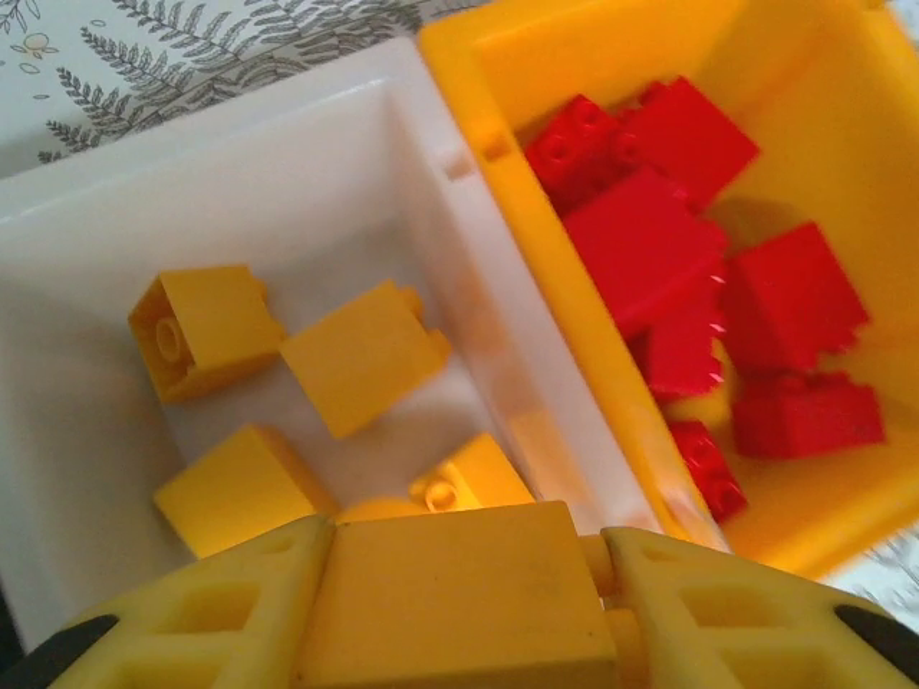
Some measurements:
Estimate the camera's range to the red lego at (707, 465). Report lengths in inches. Close to 6.9 in.
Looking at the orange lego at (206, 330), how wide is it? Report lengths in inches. My estimate is 1.6 in.
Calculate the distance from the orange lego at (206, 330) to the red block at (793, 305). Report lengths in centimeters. Close to 18.0 cm.
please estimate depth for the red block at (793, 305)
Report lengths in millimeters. Somewhere near 175 mm.
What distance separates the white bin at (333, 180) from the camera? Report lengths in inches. Roughly 6.1 in.
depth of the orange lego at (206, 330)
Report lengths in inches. It's roughly 6.4 in from the lens.
